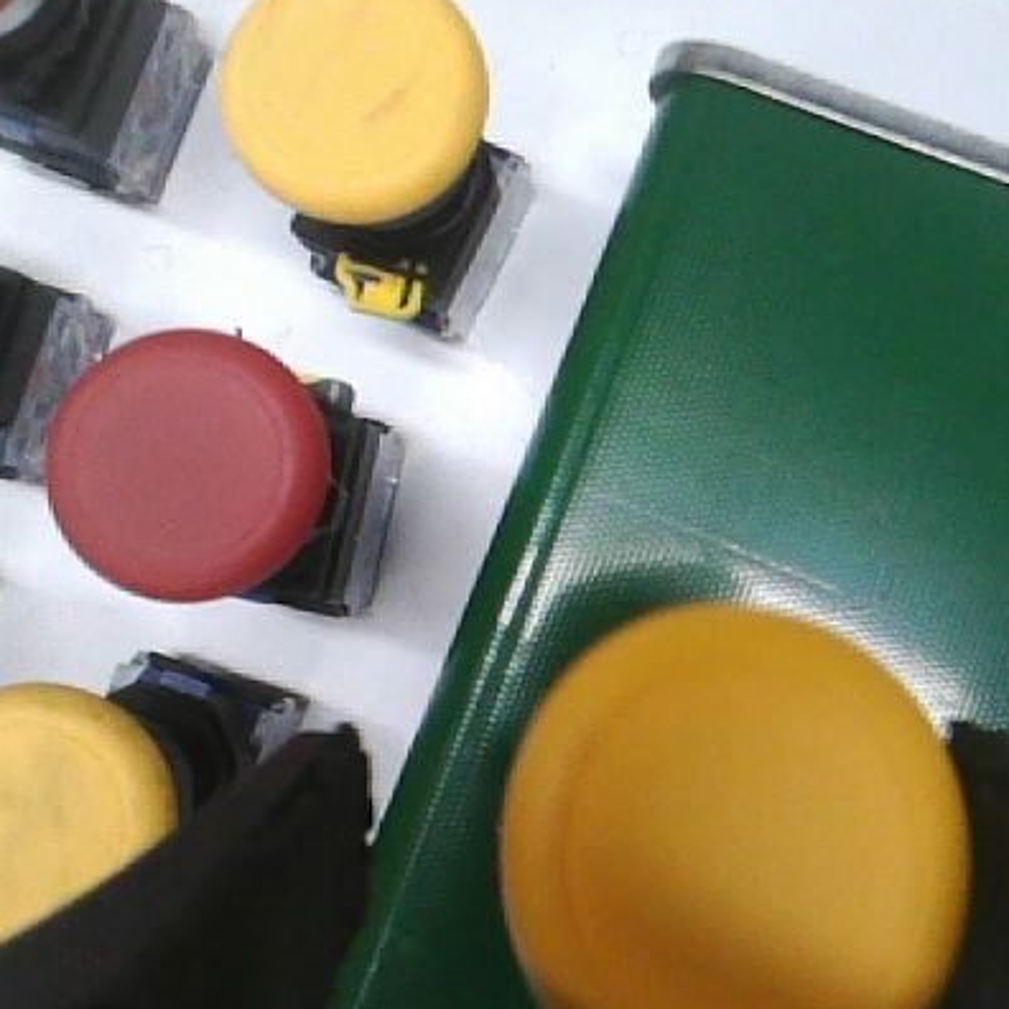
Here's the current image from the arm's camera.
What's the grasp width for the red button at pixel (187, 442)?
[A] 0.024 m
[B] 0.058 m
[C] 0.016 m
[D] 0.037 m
D

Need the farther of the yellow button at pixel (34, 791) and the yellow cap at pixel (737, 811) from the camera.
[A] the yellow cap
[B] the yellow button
B

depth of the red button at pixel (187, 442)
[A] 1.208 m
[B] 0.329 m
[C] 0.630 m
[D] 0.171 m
D

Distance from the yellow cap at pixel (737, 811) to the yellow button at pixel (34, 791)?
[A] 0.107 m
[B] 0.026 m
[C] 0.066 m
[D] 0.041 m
A

